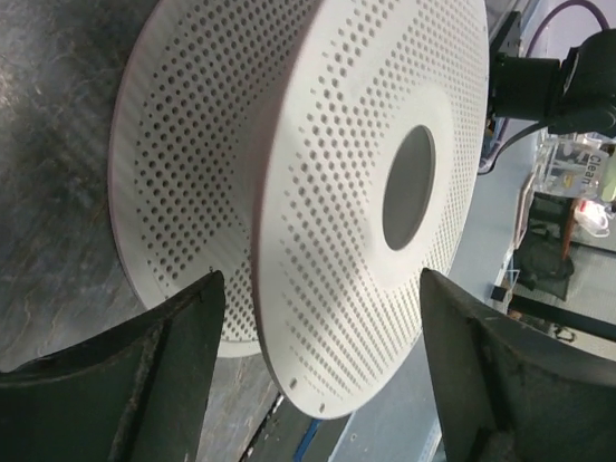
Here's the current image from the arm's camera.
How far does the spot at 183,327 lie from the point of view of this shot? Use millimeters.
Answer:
103 mm.
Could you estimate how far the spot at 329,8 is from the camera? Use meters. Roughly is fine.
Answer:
0.11 m.
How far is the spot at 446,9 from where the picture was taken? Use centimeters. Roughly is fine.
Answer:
16 cm.
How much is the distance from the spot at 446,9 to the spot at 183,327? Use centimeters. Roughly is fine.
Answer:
15 cm.
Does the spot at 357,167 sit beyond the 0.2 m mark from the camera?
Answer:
No.
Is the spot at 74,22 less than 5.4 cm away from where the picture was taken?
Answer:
No.
